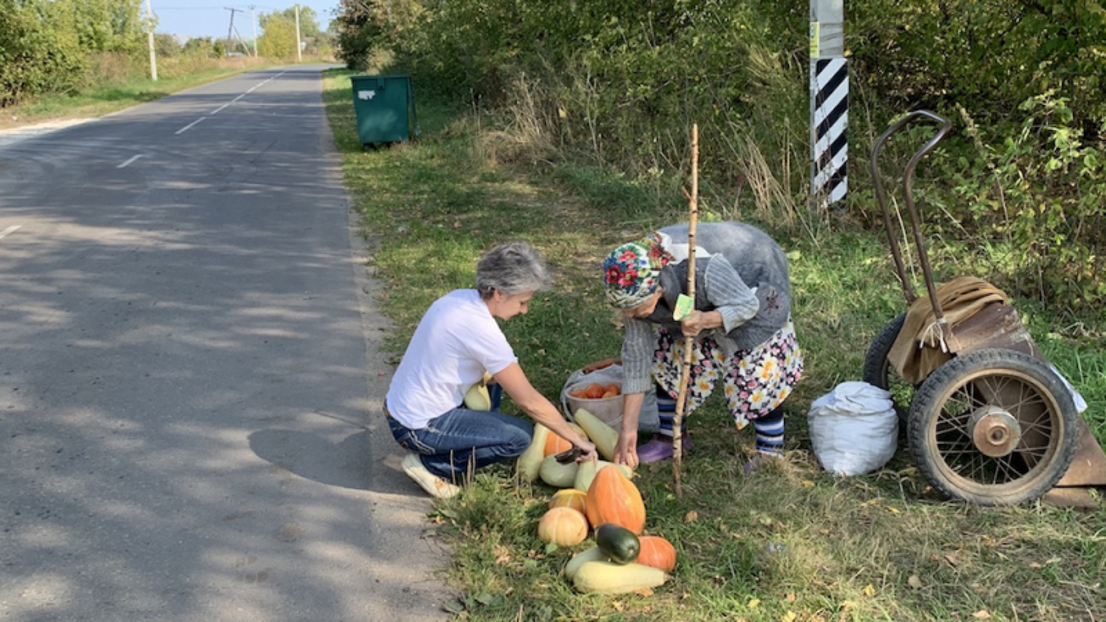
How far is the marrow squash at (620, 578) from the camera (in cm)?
326.2
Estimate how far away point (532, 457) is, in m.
4.21
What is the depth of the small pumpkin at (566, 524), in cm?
362.1
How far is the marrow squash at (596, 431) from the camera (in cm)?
450.0
